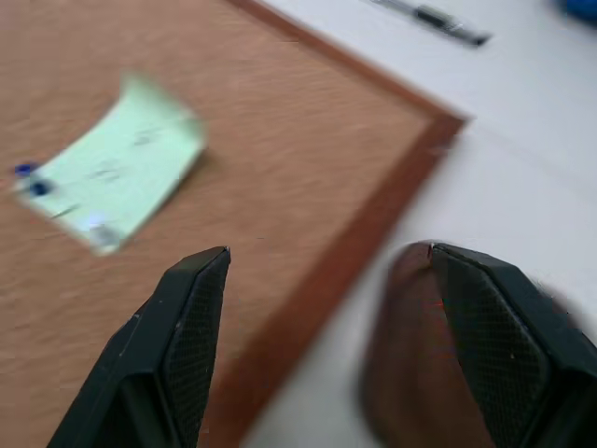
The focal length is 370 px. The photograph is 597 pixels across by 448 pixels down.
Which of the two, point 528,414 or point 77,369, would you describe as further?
point 77,369

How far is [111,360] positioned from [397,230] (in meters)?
0.14

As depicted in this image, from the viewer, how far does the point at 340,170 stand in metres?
0.18

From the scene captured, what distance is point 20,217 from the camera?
13.7 cm

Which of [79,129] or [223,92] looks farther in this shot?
[223,92]

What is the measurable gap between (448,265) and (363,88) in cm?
16.4

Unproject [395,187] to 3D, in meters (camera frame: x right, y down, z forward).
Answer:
(0.050, -0.020, 0.182)

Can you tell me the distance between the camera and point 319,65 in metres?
0.23

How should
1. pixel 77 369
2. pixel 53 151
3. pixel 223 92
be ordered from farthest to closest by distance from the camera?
pixel 223 92 > pixel 53 151 > pixel 77 369

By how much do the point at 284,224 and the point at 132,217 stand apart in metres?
0.06

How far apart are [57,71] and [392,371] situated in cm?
21.2

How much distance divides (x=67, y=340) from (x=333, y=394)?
3.55 inches

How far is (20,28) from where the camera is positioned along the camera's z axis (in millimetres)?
198

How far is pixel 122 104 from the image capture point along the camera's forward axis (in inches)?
7.06

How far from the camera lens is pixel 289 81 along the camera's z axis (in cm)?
21.6

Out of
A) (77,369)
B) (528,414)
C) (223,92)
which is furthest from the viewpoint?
(223,92)

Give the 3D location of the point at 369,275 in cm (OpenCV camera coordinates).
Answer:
(3.3, 2.1, 15.7)

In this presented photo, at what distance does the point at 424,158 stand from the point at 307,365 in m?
0.13

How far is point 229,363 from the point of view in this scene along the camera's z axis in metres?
0.12

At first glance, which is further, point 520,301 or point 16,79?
point 16,79

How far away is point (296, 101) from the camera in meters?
0.21

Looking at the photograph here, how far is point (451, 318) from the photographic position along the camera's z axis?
0.09 m

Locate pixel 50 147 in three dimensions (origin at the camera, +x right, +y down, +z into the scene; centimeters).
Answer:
(-10.6, -3.5, 15.8)
